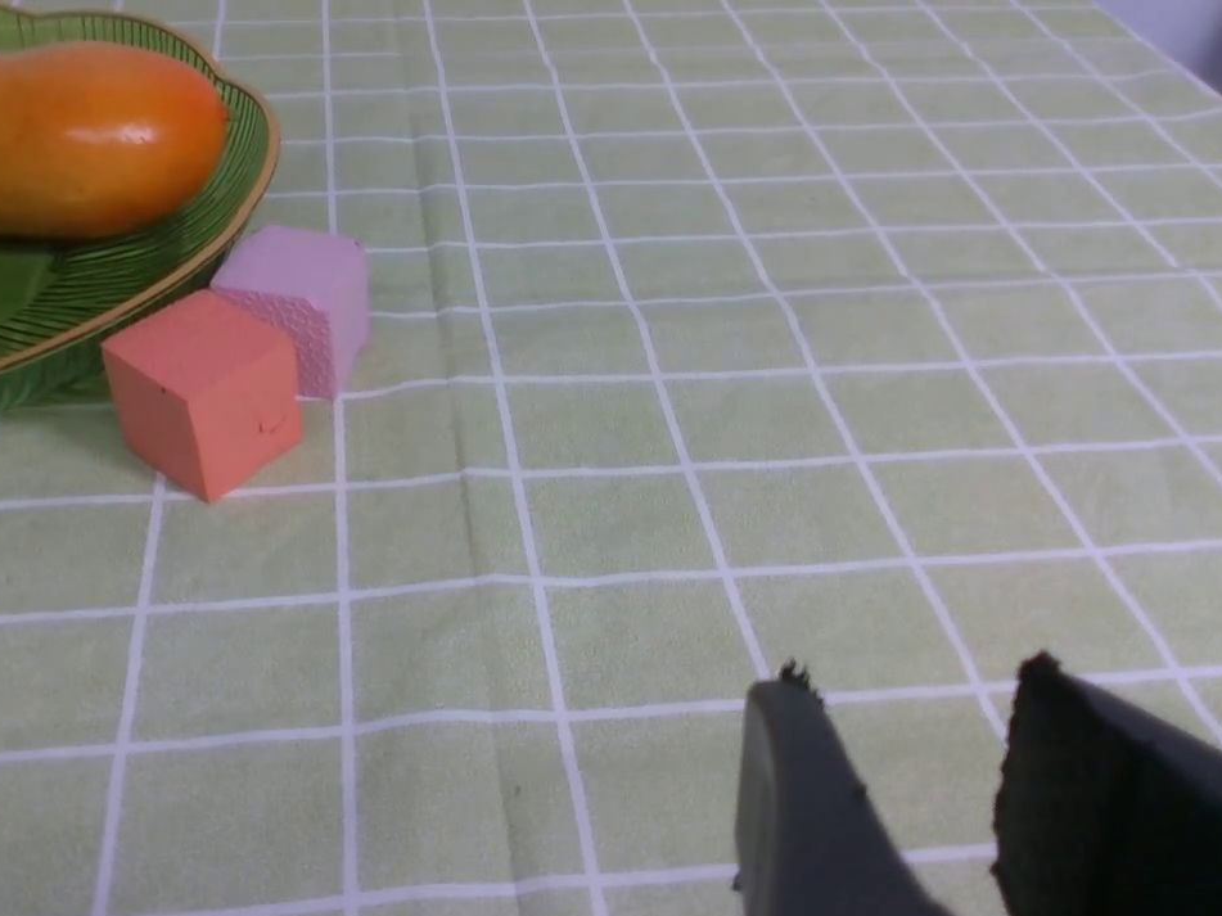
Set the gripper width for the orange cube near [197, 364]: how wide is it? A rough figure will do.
2 inches
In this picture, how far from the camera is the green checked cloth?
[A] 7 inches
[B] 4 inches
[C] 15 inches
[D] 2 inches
C
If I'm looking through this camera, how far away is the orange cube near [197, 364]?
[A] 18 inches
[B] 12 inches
B
